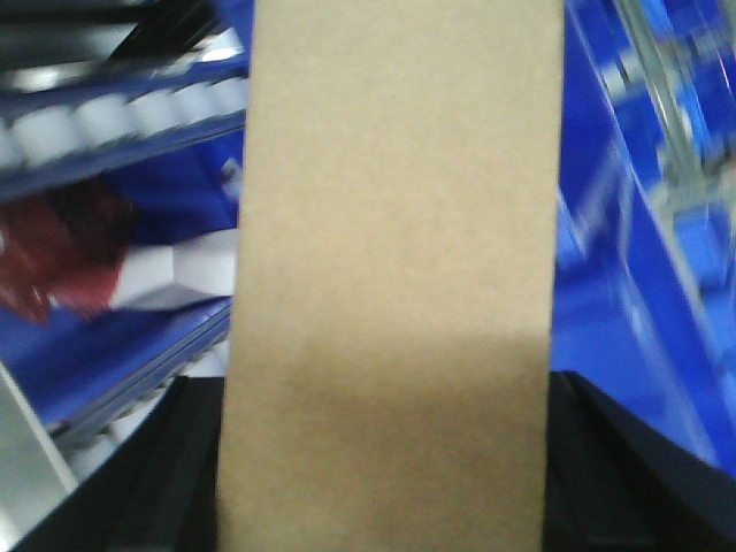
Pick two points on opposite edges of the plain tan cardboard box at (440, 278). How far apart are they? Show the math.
Physical size ≈ 5.1 cm
Edge pixels: (240, 269), (551, 283)
Size in the image = √((551 − 240)² + (283 − 269)²) = 311 px
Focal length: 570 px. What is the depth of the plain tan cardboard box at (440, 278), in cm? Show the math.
Depth = focal length × physical size ÷ size in the image = 570 × 5.1 ÷ 311 = 9.3 cm
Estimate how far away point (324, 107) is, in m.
0.10
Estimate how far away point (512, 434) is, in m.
0.09
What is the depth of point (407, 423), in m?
0.09
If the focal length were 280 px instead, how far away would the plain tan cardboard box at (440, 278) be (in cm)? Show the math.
Depth = focal length × physical size ÷ size in the image = 280 × 5.1 ÷ 311 = 4.6 cm
